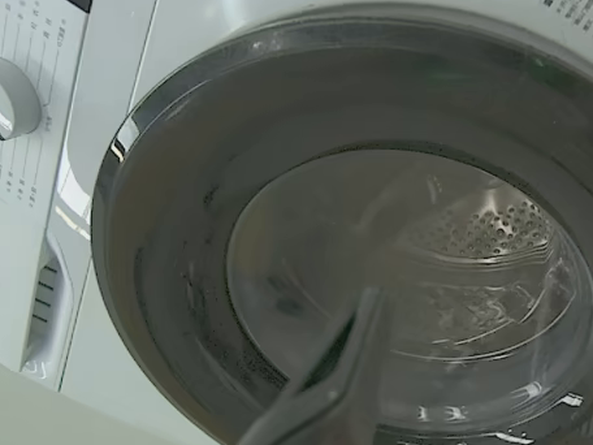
what is distance of the door at x=419, y=225 to the camera 541 mm
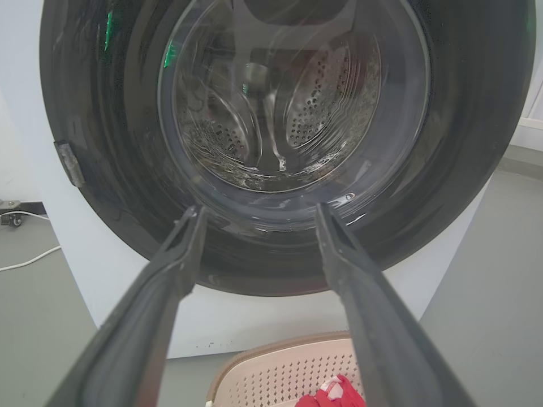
what is distance of the spot at x=111, y=182 to the camera 292 mm
